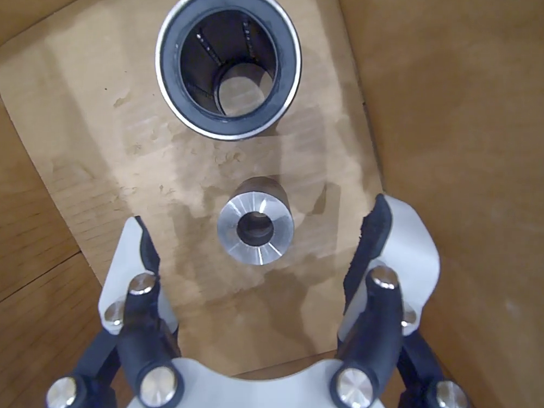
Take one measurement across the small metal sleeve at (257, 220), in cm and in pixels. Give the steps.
Real size ≈ 3.7 cm
Edges: (217, 232), (290, 212)
Size in the image = √((290 - 217)² + (232 - 212)²) = 76 px
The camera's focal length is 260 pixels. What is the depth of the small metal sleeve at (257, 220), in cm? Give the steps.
Depth = focal length × real size / size in the image = 260 × 3.7 / 76 = 12.7 cm
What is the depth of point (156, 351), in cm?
6.7
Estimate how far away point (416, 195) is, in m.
0.131
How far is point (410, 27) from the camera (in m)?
0.090
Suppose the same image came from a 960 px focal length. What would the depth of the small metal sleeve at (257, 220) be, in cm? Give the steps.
Depth = focal length × real size / size in the image = 960 × 3.7 / 76 = 46.7 cm
